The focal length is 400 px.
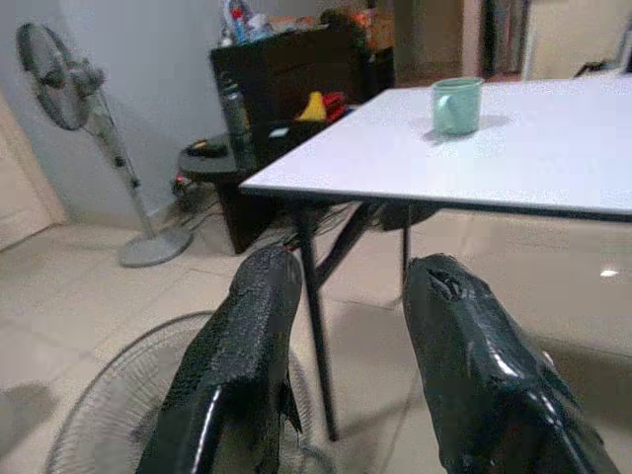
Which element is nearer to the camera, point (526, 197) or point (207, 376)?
point (207, 376)

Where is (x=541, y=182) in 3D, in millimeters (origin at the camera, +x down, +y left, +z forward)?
(-66, -258, 468)

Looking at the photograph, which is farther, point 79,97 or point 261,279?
point 79,97

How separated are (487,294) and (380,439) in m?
0.956

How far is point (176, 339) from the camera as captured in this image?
61.8 centimetres

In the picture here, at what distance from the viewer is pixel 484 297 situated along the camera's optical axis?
7.2cm

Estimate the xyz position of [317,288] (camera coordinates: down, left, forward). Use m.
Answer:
(0.089, 0.005, 0.721)

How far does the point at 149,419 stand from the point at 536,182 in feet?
2.068

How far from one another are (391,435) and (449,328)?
0.962 meters

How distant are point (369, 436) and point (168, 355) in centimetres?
54.0

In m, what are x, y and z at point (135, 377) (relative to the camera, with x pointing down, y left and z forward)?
(0.202, 0.269, 0.585)

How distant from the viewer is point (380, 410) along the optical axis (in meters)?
0.971

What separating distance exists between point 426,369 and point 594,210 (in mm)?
398

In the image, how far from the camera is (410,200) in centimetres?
48.1

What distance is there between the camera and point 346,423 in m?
0.958

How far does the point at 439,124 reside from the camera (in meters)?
0.658

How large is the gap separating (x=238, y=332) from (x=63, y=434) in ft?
1.960

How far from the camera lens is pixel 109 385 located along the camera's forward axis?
0.552 meters

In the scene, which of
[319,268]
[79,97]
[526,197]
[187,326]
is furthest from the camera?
[79,97]

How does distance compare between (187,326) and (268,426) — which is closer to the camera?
(268,426)

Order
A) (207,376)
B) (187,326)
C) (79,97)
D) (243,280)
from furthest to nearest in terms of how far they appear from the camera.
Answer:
(79,97) > (187,326) > (243,280) > (207,376)

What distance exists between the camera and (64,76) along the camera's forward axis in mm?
1403

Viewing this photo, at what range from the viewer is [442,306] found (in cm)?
7.4
